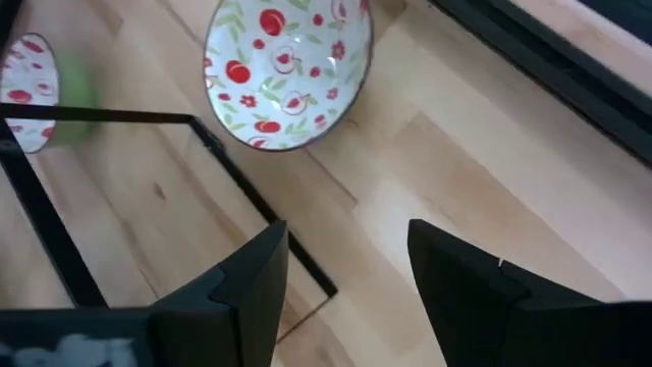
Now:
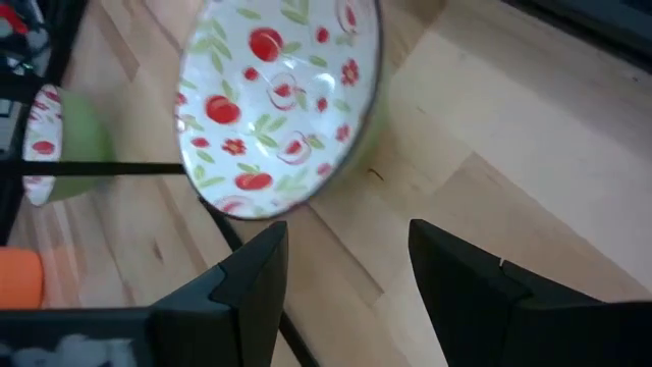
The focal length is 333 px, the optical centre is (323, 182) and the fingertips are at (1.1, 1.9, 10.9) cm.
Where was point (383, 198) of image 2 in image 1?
[358, 139]
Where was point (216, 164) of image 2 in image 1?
[238, 114]
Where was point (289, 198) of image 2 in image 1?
[296, 138]
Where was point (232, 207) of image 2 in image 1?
[259, 143]
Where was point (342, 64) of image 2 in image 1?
[332, 43]
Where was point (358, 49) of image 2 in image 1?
[345, 34]
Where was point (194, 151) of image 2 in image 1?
[220, 103]
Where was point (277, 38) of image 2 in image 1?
[282, 18]
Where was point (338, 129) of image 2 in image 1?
[329, 91]
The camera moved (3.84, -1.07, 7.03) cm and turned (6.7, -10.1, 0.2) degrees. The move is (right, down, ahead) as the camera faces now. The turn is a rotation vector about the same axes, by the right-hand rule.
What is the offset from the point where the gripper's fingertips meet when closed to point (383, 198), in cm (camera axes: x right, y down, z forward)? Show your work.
Match in image 1: (358, 139)
Lens distortion: small
Corrected for the turn = (358, 139) rotated by (-6.7, 10.1, -0.2) degrees = (419, 177)
Parallax in x = 419 - 383 = 36 px
Pixels from centre = 419 - 323 = 96 px
Depth = (focal length × move right - pixels from centre × move ahead) / parallax = (333 × 3.84 - 96 × 7.03) / 36 = (1278.72 - 674.88) / 36 = 603.84 / 36 = 16.8 cm
Right of the camera = (x - centre x) × depth / focal length = (383 - 323) × 16.8 / 333 = 3.0 cm
Down from the camera = (y - centre y) × depth / focal length = (198 - 182) × 16.8 / 333 = 0.8 cm
Offset = (right, down, depth) - fingertips = (3.0, 0.8, 16.8) - (1.1, 1.9, 10.9) = (1.9, -1.1, 5.9) cm
Between the fingers? no
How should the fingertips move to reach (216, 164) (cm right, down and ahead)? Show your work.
Match in image 1: (238, 114)
Lens distortion: small
Corrected for the turn = (238, 114) rotated by (-6.7, 10.1, -0.2) degrees = (299, 155)
Parallax in x = 299 - 216 = 83 px
Pixels from centre = 299 - 323 = -24 px
Depth = (focal length × move right - pixels from centre × move ahead) / parallax = (333 × 3.84 - (-24) × 7.03) / 83 = (1278.72 - (-168.72)) / 83 = 1447.44 / 83 = 17.4 cm
Right of the camera = (x - centre x) × depth / focal length = (216 - 323) × 17.4 / 333 = -5.6 cm
Down from the camera = (y - centre y) × depth / focal length = (164 - 182) × 17.4 / 333 = -0.9 cm
Offset = (right, down, depth) - fingertips = (-5.6, -0.9, 17.4) - (1.1, 1.9, 10.9) = (-6.7, -2.8, 6.5) cm
Between the fingers? no
